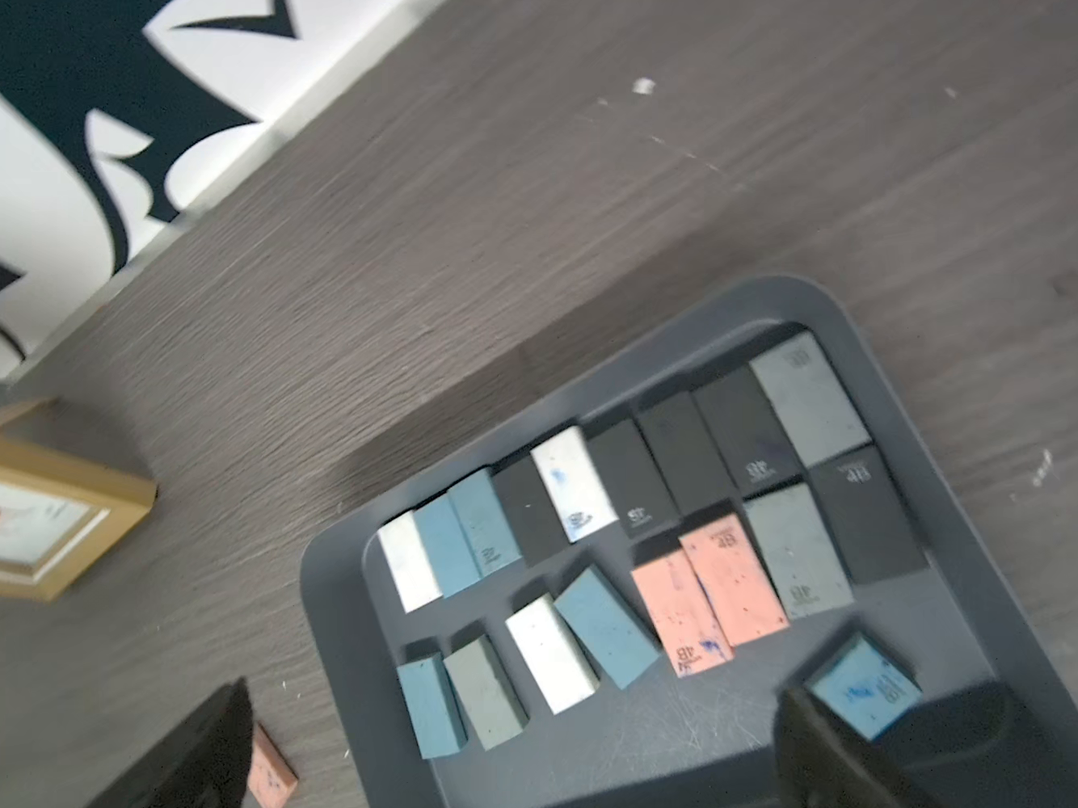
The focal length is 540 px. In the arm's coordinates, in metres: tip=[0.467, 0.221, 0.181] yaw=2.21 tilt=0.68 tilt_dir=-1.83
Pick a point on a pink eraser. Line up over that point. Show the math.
Pink eraser: at (686, 624)
Spot straight below the gripper: (689, 547)
Error right in the image ≈ -0.001 m
Error up in the image ≈ -0.029 m
Image right, in the arm's axes = (cos(yaw), sin(yaw)) = (cos(2.21), sin(2.21)) = (-0.597, 0.803)
Image up, in the arm's axes = (-sin(yaw), cos(yaw)) = (-0.803, -0.597)
Move = error right × image right + error up × image up = -0.001 × (-0.597, 0.803) + (-0.029) × (-0.803, -0.597) = (0.024, 0.017) m
Goal = tip + move = (0.467, 0.221) + (0.024, 0.017) = (0.491, 0.238) m
Distance to move = √(0.024² + 0.017²) = 0.029 m
Lined up already (within 0.02 m)? 0.029 ≥ 0.02, so no
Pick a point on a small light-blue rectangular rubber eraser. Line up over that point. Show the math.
Small light-blue rectangular rubber eraser: at (422, 677)
Spot straight below the gripper: (689, 547)
Error right in the image ≈ -0.136 m
Error up in the image ≈ -0.076 m
Image right, in the arm's axes = (cos(yaw), sin(yaw)) = (cos(2.21), sin(2.21)) = (-0.597, 0.803)
Image up, in the arm's axes = (-sin(yaw), cos(yaw)) = (-0.803, -0.597)
Move = error right × image right + error up × image up = -0.136 × (-0.597, 0.803) + (-0.076) × (-0.803, -0.597) = (0.142, -0.064) m
Goal = tip + move = (0.467, 0.221) + (0.142, -0.064) = (0.609, 0.157) m
Distance to move = √(0.142² + (-0.064)²) = 0.156 m
Lined up already (within 0.02 m)? 0.156 ≥ 0.02, so no
